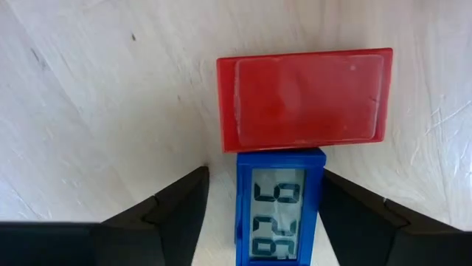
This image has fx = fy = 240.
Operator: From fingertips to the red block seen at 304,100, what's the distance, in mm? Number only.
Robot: 45
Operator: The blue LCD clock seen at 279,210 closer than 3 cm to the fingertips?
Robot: yes
